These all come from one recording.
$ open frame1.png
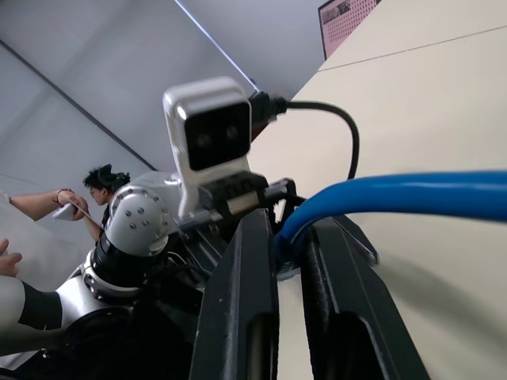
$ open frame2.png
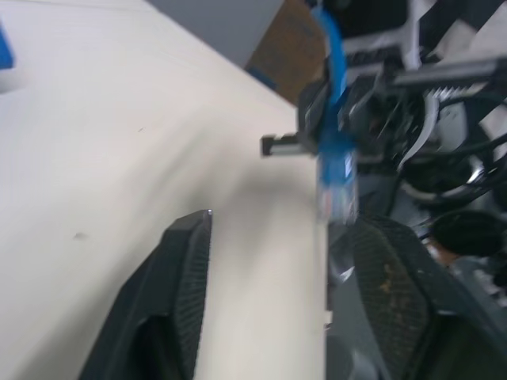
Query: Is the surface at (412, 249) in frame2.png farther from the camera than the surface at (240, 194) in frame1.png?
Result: Nope.
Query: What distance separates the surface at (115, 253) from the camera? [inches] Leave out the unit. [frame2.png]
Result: 6.7
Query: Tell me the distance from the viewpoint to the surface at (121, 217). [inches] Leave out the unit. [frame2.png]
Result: 7.4
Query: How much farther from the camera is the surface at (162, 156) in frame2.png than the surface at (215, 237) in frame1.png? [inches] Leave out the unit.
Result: 3.0
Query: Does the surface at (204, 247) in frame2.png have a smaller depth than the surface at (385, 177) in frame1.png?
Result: Nope.
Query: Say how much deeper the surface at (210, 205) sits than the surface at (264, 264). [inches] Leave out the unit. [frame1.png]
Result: 4.2
